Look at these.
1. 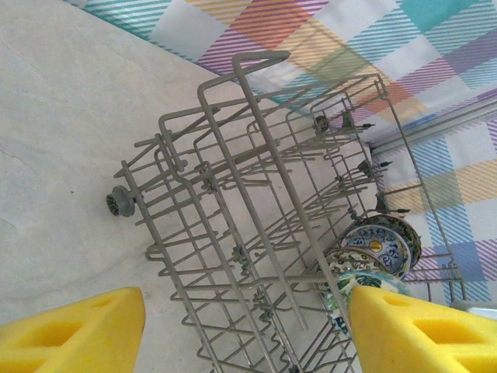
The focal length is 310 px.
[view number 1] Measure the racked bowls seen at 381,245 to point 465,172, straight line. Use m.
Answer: Around 0.34 m, point to point.
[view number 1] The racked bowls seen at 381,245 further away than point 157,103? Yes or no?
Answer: yes
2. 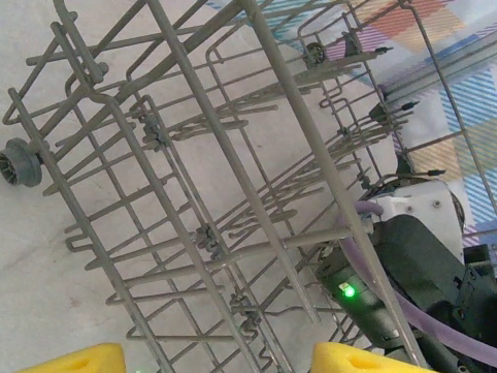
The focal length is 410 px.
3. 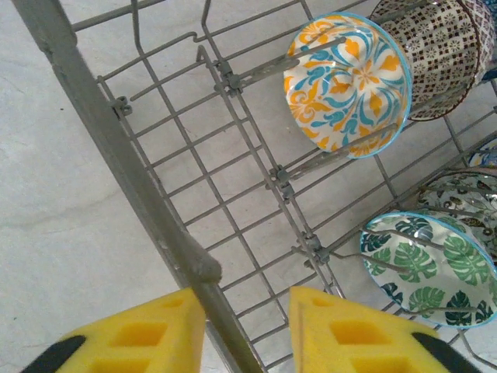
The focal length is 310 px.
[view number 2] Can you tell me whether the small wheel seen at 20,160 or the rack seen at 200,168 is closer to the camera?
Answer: The small wheel is nearer the lens.
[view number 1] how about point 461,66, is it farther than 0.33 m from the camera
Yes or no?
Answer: yes
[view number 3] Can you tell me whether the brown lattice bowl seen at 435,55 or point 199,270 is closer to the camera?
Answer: Should be point 199,270.
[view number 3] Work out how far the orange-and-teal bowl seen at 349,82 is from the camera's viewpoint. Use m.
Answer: Looks like 0.29 m.
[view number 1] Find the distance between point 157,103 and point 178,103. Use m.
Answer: Looks like 0.04 m.
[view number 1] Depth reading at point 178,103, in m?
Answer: 0.45 m from the camera.
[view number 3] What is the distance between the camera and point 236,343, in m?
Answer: Estimated at 0.07 m.
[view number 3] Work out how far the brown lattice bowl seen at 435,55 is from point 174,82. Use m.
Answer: My estimate is 0.25 m.
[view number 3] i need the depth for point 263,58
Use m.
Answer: 0.33 m or so.
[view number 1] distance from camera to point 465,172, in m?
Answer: I'd say 0.72 m.
